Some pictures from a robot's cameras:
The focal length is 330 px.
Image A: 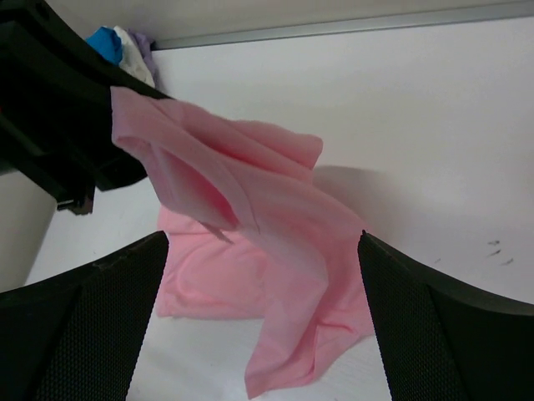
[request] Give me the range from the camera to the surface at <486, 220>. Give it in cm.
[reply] 35.5 centimetres
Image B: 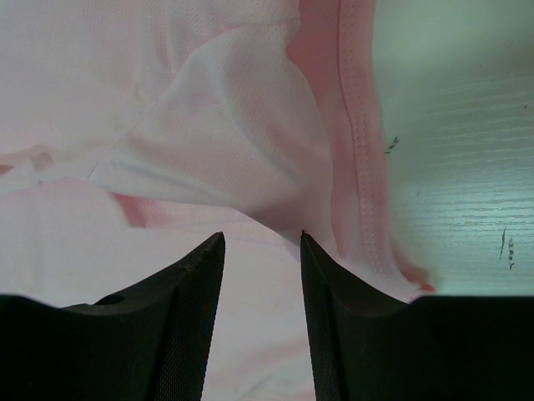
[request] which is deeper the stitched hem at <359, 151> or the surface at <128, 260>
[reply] the surface at <128, 260>
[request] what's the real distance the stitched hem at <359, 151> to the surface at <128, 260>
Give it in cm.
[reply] 18.7 centimetres
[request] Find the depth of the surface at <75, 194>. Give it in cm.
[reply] 23.3 centimetres
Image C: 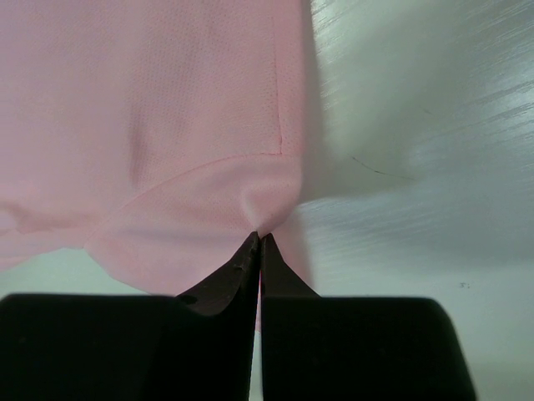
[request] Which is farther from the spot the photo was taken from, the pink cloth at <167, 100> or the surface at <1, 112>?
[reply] the surface at <1, 112>
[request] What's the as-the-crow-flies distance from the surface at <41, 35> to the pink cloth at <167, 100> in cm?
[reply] 6.7 centimetres
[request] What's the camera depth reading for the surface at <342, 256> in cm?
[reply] 16.8 centimetres
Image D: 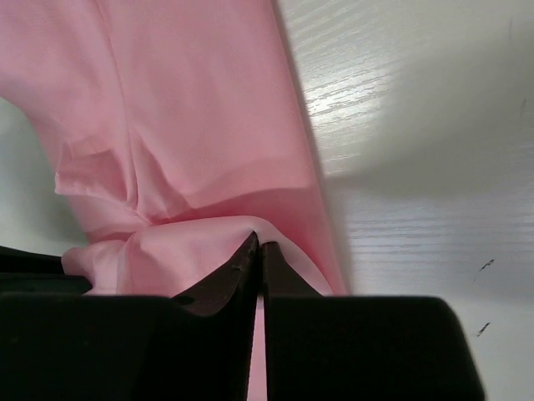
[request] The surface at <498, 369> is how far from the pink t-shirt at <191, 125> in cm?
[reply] 20.0 centimetres
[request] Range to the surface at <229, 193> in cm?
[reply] 18.4 centimetres
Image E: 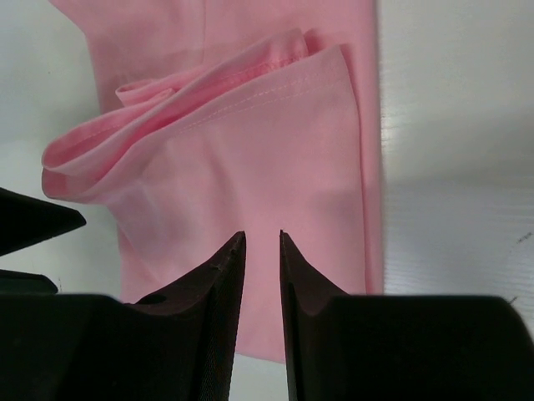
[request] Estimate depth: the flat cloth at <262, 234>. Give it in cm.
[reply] 22.9 centimetres
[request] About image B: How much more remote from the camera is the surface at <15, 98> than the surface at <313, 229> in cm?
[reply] 5.2 centimetres
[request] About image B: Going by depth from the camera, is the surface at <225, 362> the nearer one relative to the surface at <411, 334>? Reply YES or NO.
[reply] NO
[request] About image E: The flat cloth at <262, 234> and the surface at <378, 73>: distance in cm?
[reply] 12.4 centimetres
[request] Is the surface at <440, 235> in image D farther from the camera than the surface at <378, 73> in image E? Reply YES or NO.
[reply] NO
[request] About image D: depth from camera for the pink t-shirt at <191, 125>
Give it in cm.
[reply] 17.8 centimetres
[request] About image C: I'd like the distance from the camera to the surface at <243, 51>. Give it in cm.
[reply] 12.5 centimetres
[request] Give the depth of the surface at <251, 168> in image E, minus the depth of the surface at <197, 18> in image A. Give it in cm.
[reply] -42.3 centimetres
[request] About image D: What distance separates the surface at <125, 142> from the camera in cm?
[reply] 20.2 centimetres
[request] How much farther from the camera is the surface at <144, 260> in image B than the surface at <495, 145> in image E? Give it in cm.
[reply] 8.4 centimetres
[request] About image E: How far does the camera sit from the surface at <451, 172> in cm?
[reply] 16.7 centimetres
